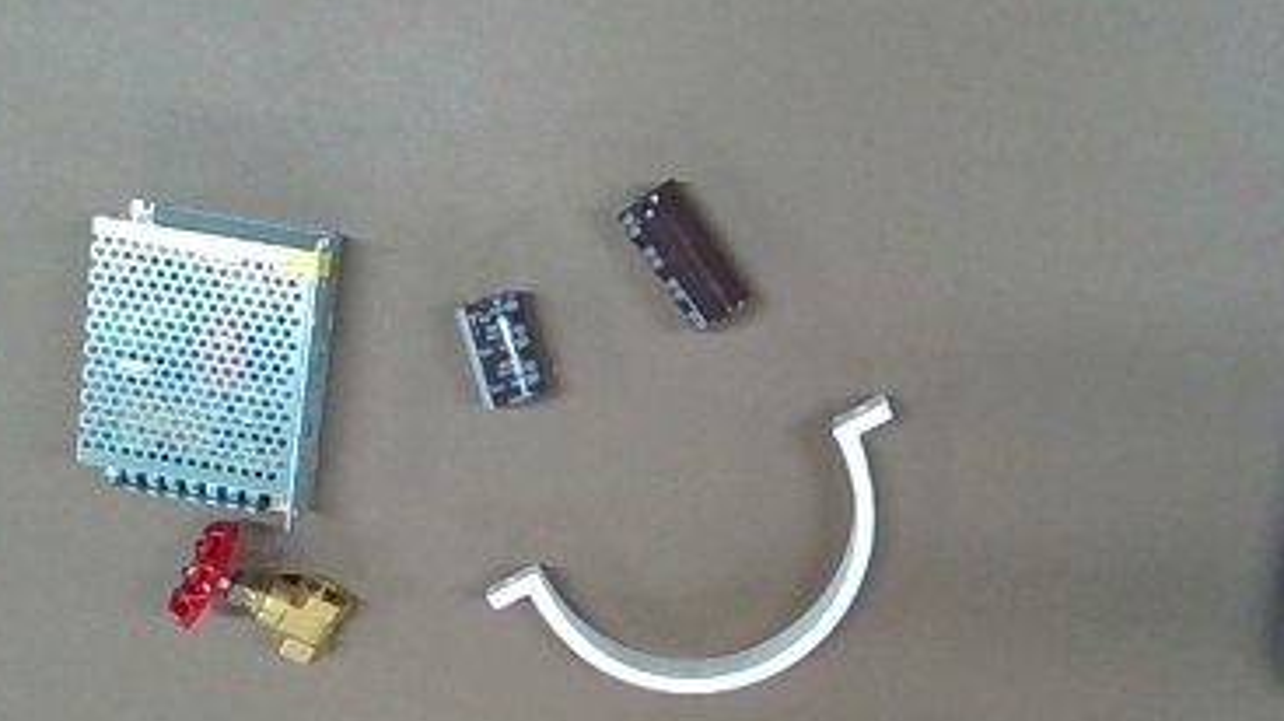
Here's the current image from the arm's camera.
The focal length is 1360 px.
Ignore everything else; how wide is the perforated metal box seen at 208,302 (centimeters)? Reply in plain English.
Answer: The perforated metal box seen at 208,302 has a width of 10.3 cm.
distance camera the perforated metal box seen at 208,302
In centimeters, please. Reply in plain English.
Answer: From the viewpoint of this photo, the perforated metal box seen at 208,302 is 58.1 cm away.
